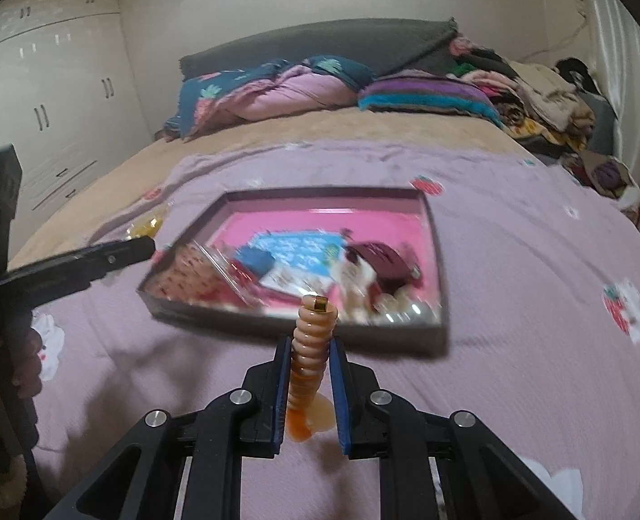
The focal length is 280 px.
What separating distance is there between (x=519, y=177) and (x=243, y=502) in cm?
63.9

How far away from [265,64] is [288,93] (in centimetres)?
29.5

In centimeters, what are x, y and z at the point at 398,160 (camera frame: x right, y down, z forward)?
(15.8, -20.3, 52.1)

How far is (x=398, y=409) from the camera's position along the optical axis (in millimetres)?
65

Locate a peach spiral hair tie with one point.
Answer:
(312,340)

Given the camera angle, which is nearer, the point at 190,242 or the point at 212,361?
the point at 212,361

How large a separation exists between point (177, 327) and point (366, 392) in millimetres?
239

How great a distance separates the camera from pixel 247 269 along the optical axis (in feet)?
0.90

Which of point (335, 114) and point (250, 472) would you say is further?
point (335, 114)

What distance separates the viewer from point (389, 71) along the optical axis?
154.2cm

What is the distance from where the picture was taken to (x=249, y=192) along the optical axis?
40.9 cm

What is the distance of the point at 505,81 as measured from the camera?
1044 mm

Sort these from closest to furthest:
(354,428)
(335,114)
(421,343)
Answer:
(354,428) → (421,343) → (335,114)

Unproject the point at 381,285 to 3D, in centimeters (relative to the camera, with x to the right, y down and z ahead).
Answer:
(5.1, 2.0, 22.4)

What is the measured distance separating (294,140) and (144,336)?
0.69 meters

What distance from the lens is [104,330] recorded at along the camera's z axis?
0.25 metres

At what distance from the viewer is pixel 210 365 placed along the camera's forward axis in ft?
0.71

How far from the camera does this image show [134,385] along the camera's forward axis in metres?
0.20
